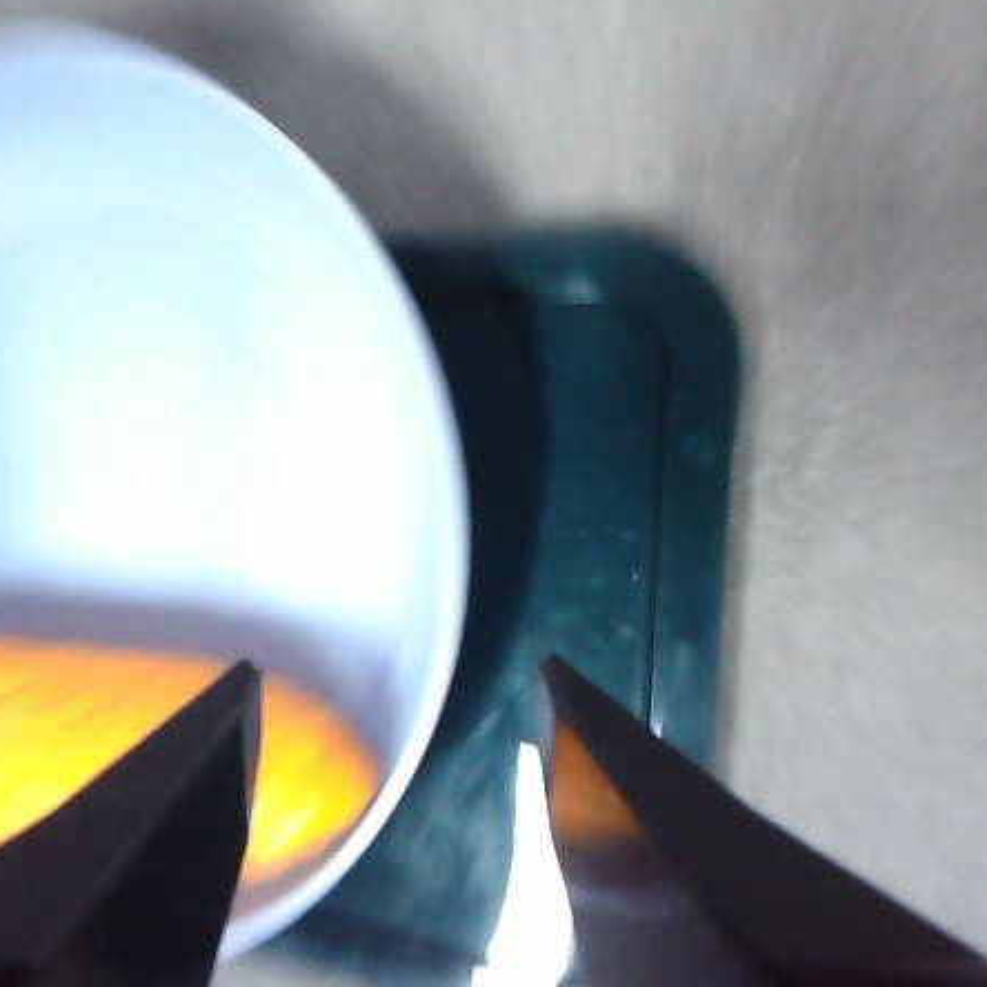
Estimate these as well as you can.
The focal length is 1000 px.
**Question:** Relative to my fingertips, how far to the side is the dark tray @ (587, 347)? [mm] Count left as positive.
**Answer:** -37

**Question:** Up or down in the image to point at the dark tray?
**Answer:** up

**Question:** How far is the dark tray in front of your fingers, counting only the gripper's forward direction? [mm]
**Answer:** 84

